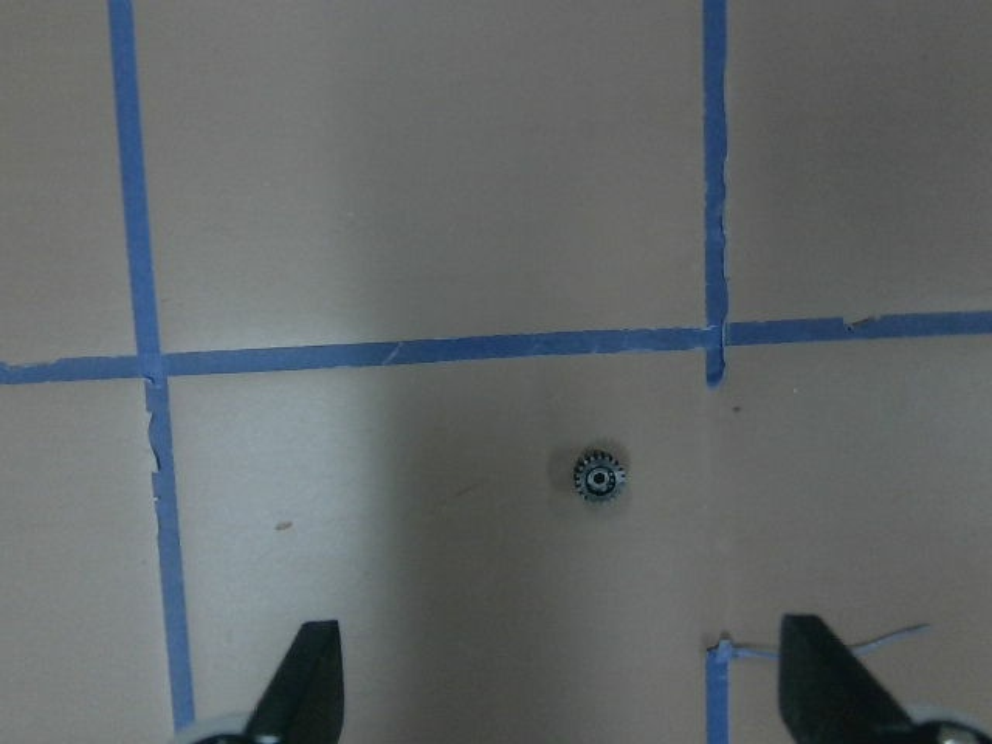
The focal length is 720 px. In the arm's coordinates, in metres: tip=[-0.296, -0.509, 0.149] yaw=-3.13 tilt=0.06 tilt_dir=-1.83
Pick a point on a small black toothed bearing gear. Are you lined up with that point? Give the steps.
Small black toothed bearing gear: pixel (600, 476)
Spot straight below the gripper: (526, 484)
Gap right in the image ≈ 0.032 m
Gap up in the image ≈ 0.003 m
Image right, in the arm's axes = (cos(yaw), sin(yaw)) = (cos(-3.13), sin(-3.13)) = (-1.000, -0.012)
Image up, in the arm's axes = (-sin(yaw), cos(yaw)) = (0.012, -1.000)
Move = gap right × image right + gap up × image up = 0.032 × (-1.000, -0.012) + 0.003 × (0.012, -1.000) = (-0.032, -0.003) m
Target = tip + move = (-0.296, -0.509) + (-0.032, -0.003) = (-0.328, -0.512) m
Distance to move = √((-0.032)² + (-0.003)²) = 0.032 m
Lined up (within 0.02 m)? 0.032 ≥ 0.02, so no
